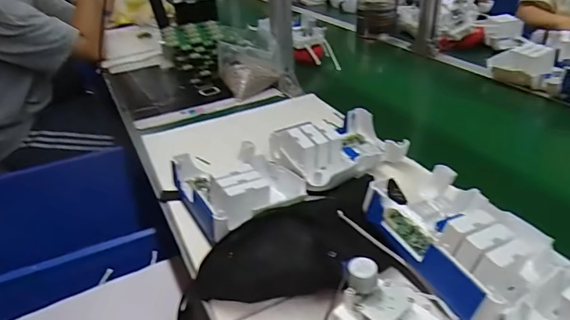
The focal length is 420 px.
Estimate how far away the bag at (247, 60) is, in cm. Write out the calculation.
Endpoints: (219, 75), (276, 44)
Actual size ≈ 15.0 cm
Apparent size = √((276 − 219)² + (75 − 44)²) = 65 px
Distance from the camera = focal length × actual size ÷ apparent size = 420 × 15.0 ÷ 65 = 96.9 cm
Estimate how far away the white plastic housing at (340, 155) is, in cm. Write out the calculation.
Endpoints: (293, 172), (406, 139)
Actual size ≈ 18.9 cm
Apparent size = √((406 − 293)² + (172 − 139)²) = 118 px
Distance from the camera = focal length × actual size ÷ apparent size = 420 × 18.9 ÷ 118 = 67.3 cm
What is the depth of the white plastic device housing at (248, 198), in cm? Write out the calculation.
Endpoints: (201, 230), (304, 180)
Actual size ≈ 16.5 cm
Apparent size = √((304 − 201)² + (230 − 180)²) = 114 px
Distance from the camera = focal length × actual size ÷ apparent size = 420 × 16.5 ÷ 114 = 60.8 cm
